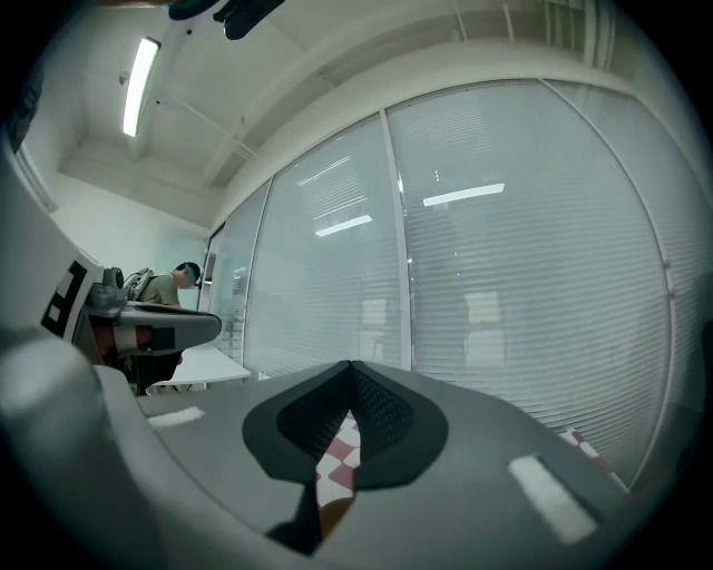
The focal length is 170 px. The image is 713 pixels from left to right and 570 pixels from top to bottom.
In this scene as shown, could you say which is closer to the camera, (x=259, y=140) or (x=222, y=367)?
(x=222, y=367)

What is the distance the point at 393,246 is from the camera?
586 millimetres

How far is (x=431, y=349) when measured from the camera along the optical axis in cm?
46.3

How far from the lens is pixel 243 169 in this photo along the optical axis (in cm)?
195.1

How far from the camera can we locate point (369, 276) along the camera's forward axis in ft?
2.012

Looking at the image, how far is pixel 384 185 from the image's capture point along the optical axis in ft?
2.147

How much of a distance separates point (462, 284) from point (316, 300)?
0.560 meters

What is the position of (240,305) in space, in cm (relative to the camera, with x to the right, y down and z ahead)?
(-85.2, 17.3, 108.5)

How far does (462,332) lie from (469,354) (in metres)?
0.067

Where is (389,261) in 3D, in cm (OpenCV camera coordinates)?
(11.5, -7.3, 58.4)

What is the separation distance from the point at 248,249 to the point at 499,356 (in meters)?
1.551

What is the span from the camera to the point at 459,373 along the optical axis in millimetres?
408

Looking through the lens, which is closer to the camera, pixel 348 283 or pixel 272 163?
pixel 348 283

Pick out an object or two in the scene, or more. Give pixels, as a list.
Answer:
- bowl [333, 513]

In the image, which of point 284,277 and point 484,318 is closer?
point 484,318

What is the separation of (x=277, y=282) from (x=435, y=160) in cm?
95.6

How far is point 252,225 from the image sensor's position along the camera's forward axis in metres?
1.252

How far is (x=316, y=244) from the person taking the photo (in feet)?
2.569
